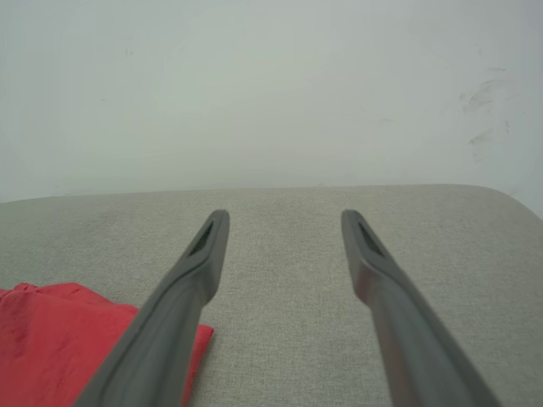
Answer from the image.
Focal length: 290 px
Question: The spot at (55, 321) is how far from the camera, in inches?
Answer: 10.1 inches

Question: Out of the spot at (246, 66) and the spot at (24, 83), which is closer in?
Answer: the spot at (246, 66)

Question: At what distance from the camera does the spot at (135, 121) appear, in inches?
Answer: 27.5 inches

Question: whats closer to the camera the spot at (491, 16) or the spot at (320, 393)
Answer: the spot at (320, 393)

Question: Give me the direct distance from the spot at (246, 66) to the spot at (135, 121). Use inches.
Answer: 12.3 inches

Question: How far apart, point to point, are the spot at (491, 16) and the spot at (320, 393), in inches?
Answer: 26.5 inches

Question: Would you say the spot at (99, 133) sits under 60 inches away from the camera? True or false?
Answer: true

